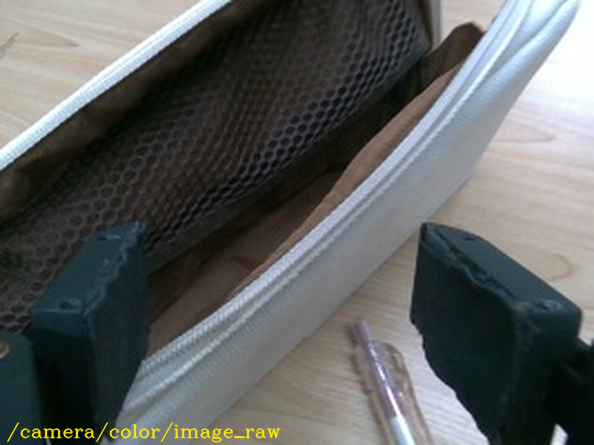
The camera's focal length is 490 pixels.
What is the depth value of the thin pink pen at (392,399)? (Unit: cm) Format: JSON {"value_cm": 18.1}
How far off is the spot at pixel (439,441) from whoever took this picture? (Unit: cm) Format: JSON {"value_cm": 17.4}
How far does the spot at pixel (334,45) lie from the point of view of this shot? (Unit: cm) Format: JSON {"value_cm": 16.3}
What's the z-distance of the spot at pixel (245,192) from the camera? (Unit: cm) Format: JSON {"value_cm": 16.1}
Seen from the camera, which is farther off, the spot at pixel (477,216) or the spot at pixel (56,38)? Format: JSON {"value": "spot at pixel (56,38)"}
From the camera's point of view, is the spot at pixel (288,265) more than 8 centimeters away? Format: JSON {"value": true}
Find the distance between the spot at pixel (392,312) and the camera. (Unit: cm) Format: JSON {"value_cm": 19.7}
